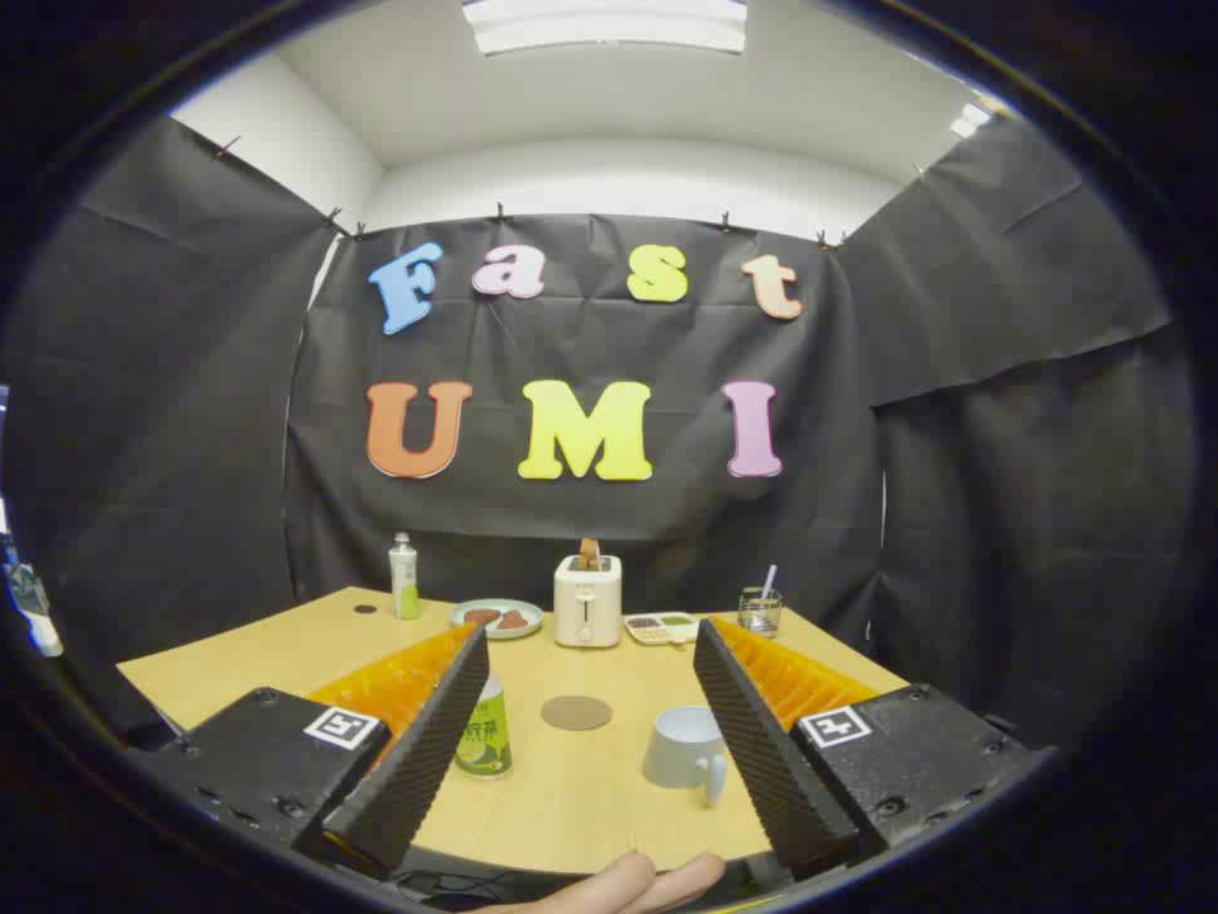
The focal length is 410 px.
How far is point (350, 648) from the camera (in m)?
0.552
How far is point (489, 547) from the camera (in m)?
0.999
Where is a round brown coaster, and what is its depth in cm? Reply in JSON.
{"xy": [576, 712], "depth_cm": 44.7}
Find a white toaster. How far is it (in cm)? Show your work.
Location: (588, 601)
Endpoints: (554, 599), (621, 602)
Size in pixels = √((621 - 554)² + (602 - 599)²) = 67 px
True size ≈ 12.3 cm
Depth = focal length × true size / size in pixels = 410 × 12.3 / 67 = 75.3 cm
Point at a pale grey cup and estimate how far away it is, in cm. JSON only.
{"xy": [689, 749], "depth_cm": 27.2}
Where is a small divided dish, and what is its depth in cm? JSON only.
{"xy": [661, 627], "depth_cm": 76.7}
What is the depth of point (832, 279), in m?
1.100
